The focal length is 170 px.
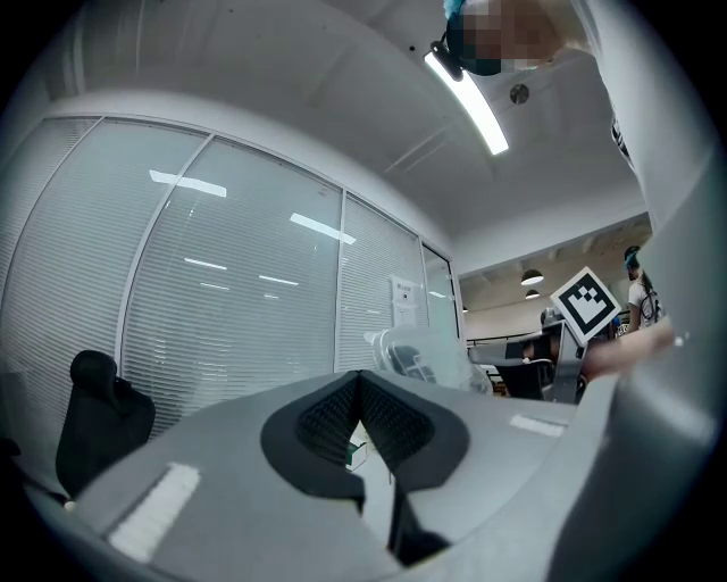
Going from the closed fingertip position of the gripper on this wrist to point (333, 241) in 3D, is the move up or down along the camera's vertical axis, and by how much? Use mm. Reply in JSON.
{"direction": "up", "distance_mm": 386}

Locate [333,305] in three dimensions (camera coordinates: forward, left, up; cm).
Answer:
(104.9, 17.2, -9.9)

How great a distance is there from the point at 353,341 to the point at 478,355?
96.3 centimetres

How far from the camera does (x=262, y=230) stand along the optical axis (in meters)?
0.859

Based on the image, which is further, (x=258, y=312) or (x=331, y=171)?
(x=331, y=171)

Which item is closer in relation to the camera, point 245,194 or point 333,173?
point 245,194

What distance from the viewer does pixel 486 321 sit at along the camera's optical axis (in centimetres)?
476.3

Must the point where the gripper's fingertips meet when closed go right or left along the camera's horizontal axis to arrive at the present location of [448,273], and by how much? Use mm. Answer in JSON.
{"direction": "right", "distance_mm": 1367}

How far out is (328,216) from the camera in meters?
1.190

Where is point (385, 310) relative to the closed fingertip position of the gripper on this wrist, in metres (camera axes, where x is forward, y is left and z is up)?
(1.239, -0.187, -0.120)

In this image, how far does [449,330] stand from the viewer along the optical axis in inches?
83.69

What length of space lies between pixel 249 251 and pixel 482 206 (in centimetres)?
346.8

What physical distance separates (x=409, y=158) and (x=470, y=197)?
1573 mm

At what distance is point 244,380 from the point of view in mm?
645

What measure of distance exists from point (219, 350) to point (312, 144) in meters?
1.735

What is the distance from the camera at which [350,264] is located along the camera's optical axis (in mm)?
1220

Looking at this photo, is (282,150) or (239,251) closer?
(239,251)

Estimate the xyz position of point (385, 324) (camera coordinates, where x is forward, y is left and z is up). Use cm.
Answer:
(131.4, -19.1, -27.6)

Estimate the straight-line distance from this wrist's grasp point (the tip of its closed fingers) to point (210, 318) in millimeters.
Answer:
851

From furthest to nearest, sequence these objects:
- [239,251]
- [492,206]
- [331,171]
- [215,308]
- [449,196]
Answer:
[449,196]
[492,206]
[331,171]
[239,251]
[215,308]

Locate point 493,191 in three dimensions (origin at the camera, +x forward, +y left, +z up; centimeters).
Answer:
(233.8, -233.6, 172.7)

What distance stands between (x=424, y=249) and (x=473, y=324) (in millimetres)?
4442

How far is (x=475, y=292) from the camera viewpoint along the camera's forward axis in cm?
460.1

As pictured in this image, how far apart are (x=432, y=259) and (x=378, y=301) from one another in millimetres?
1321

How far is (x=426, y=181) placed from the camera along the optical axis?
243.6 cm

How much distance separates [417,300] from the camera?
166.8 cm

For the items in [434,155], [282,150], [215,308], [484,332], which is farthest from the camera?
[484,332]
